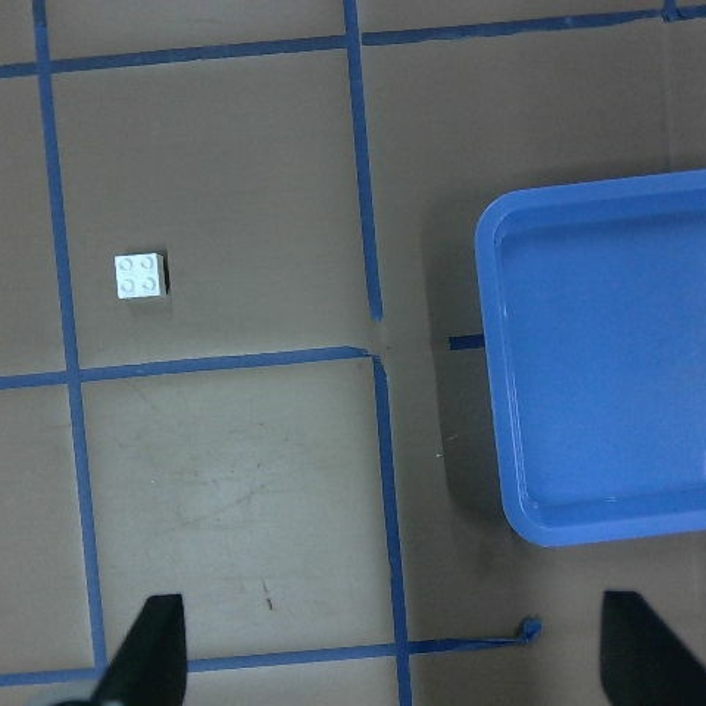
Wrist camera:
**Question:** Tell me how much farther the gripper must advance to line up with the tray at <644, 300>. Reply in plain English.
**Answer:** The gripper's remaining advance to be level with the tray at <644, 300> is 37.8 cm.

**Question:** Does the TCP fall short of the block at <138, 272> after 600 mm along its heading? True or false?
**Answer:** false

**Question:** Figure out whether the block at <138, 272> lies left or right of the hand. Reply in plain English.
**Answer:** In this image, the block at <138, 272> sits on the gripper's left.

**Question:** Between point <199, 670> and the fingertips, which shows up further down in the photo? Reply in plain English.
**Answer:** In the photo, point <199, 670> appears further down.

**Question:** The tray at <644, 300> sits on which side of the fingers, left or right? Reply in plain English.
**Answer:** Compared with the jaws, the tray at <644, 300> is off to the right.

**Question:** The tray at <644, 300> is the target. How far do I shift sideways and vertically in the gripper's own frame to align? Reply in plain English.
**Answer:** The alignment correction needed for the tray at <644, 300> in the tool frame is 22.2 cm right and 6.1 cm up.

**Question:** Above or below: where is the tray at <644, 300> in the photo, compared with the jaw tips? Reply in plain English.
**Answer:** The tray at <644, 300> appears above the jaw tips in the photo.

